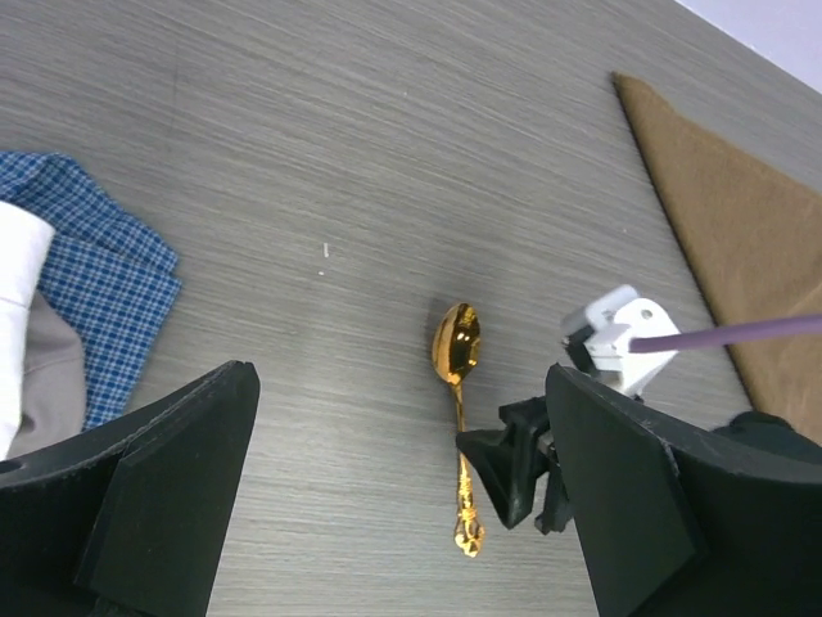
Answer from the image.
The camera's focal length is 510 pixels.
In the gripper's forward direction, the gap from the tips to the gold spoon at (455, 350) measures 0.141 m.
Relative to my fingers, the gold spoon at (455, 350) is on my right.
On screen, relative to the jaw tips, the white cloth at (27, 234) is higher.
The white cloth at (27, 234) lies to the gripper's left.
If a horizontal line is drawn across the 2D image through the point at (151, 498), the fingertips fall above it.
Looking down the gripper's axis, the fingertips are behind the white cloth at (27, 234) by 0.120 m.
